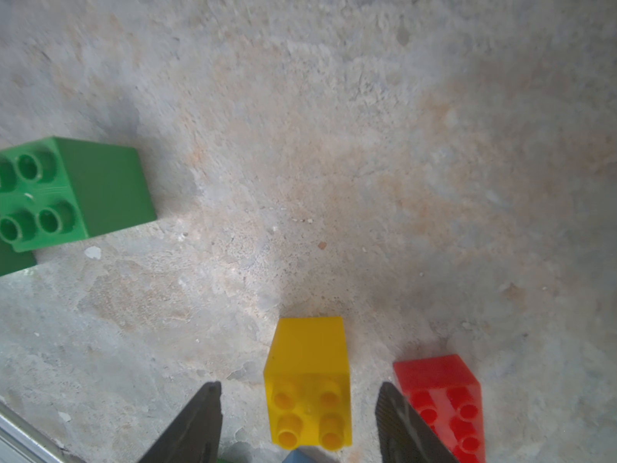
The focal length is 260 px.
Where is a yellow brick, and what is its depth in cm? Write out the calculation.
Position in the image: (307, 381)
Edges: (264, 386), (349, 383)
Size in pixels = √((349 − 264)² + (386 − 383)²) = 85 px
True size ≈ 3.1 cm
Distance = focal length × true size / size in pixels = 260 × 3.1 / 85 = 9.5 cm
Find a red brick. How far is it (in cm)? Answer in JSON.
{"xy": [441, 400], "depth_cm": 11.4}
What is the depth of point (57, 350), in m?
0.152
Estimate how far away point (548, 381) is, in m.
0.126
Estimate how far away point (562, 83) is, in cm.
9.9
